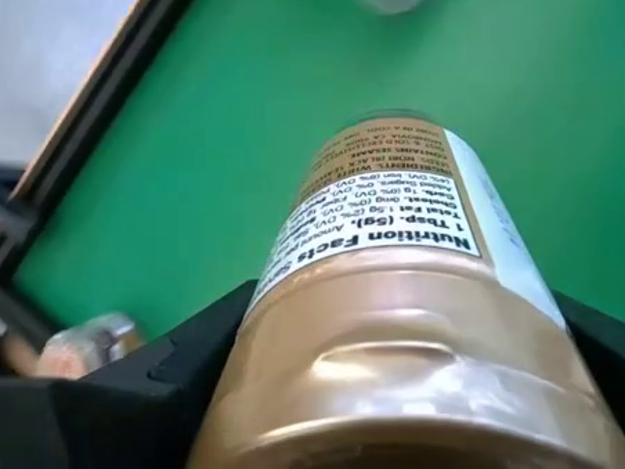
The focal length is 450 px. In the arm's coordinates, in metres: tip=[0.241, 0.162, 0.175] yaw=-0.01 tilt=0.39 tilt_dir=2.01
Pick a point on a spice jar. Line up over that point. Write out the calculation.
Spice jar: pixel (389, 234)
Going straight down, the gripper lands at: (378, 302)
Error right in the image ≈ 0.005 m
Error up in the image ≈ 0.017 m
Image right, in the arm's axes = (cos(yaw), sin(yaw)) = (cos(-0.01), sin(-0.01)) = (1.000, -0.010)
Image up, in the arm's axes = (-sin(yaw), cos(yaw)) = (0.010, 1.000)
Move = error right × image right + error up × image up = 0.005 × (1.000, -0.010) + 0.017 × (0.010, 1.000) = (0.005, 0.017) m
Target = tip + move = (0.241, 0.162) + (0.005, 0.017) = (0.246, 0.179) m
Distance to move = √(0.005² + 0.017²) = 0.018 m
Lined up before moving (within 0.02 m)? 0.018 < 0.02, so yes
